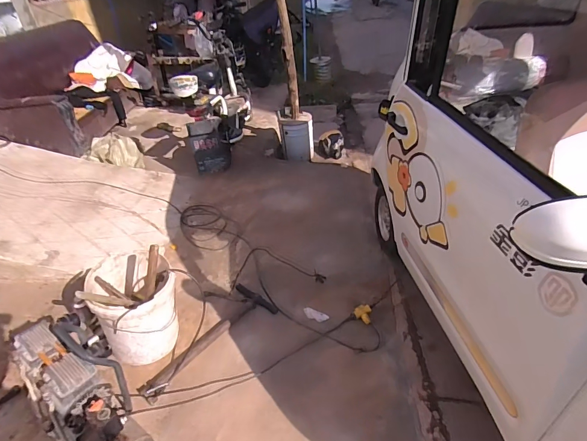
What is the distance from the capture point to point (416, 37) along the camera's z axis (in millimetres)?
1341

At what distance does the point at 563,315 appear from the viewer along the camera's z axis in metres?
0.771

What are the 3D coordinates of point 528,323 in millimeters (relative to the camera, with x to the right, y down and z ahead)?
(579, 255, 891)

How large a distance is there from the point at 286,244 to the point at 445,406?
43.28 inches

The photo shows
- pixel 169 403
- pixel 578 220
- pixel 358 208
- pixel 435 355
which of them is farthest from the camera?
pixel 358 208

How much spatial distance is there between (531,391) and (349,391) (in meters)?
0.674

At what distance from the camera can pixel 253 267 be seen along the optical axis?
1.921 metres

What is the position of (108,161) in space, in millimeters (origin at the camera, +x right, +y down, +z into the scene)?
(-1281, -407, 2509)

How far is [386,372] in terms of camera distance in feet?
5.061

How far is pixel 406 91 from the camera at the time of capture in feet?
4.626

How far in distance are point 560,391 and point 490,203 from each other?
1.601 ft

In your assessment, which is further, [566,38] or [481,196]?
[566,38]

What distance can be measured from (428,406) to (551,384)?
665 millimetres

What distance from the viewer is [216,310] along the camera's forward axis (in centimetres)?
164.2

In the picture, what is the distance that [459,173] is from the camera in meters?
1.102

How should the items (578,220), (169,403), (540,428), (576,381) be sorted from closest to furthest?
(578,220) → (576,381) → (540,428) → (169,403)

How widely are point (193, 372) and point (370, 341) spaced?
76.7 cm

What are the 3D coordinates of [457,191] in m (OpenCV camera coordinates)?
(0.505, -0.088, 1.116)

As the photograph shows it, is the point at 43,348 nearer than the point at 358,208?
Yes

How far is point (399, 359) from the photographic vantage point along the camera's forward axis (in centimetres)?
162.0

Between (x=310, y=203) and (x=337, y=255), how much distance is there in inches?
18.13

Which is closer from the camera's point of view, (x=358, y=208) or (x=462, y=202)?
(x=462, y=202)

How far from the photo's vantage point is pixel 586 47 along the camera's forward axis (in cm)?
168.2
